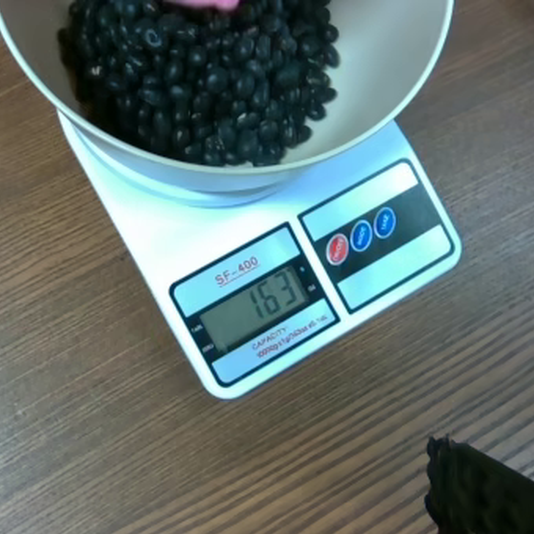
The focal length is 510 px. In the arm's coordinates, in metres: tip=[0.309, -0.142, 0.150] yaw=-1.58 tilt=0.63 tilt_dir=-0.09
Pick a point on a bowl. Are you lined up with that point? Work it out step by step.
Bowl: pixel (395, 30)
Where the gripper would land, going straight down: (182, 406)
Gap right in the picture ≈ 0.085 m
Gap up in the picture ≈ 0.157 m
Picture right, in the arm's axes = (cos(yaw), sin(yaw)) = (cos(-1.58), sin(-1.58)) = (-0.009, -1.000)
Picture up, in the arm's axes = (-sin(yaw), cos(yaw)) = (1.000, -0.009)
Move = gap right · picture right + gap up · picture up = 0.085 · (-0.009, -1.000) + 0.157 · (1.000, -0.009) = (0.156, -0.086) m
New position = tip + move = (0.309, -0.142) + (0.156, -0.086) = (0.465, -0.228) m
Length of the move = √(0.156² + (-0.086)²) = 0.178 m
Lined up (within 0.02 m)? 0.178 ≥ 0.02, so no
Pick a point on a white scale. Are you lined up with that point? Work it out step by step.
White scale: pixel (272, 269)
Where the gripper would land, going straight down: (182, 406)
Gap right in the picture ≈ 0.042 m
Gap up in the picture ≈ 0.065 m
Picture right, in the arm's axes = (cos(yaw), sin(yaw)) = (cos(-1.58), sin(-1.58)) = (-0.009, -1.000)
Picture up, in the arm's axes = (-sin(yaw), cos(yaw)) = (1.000, -0.009)
Move = gap right · picture right + gap up · picture up = 0.042 · (-0.009, -1.000) + 0.065 · (1.000, -0.009) = (0.065, -0.043) m
New position = tip + move = (0.309, -0.142) + (0.065, -0.043) = (0.374, -0.185) m
Length of the move = √(0.065² + (-0.043)²) = 0.078 m
Lined up (within 0.02 m)? 0.078 ≥ 0.02, so no
